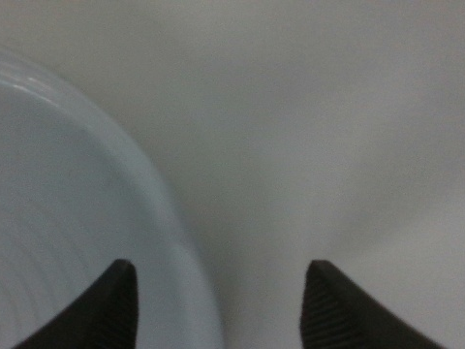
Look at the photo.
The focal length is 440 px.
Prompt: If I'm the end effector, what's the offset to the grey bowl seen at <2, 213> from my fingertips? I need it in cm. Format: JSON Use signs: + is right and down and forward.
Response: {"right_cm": -7.8, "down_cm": -0.1, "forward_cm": 4.6}

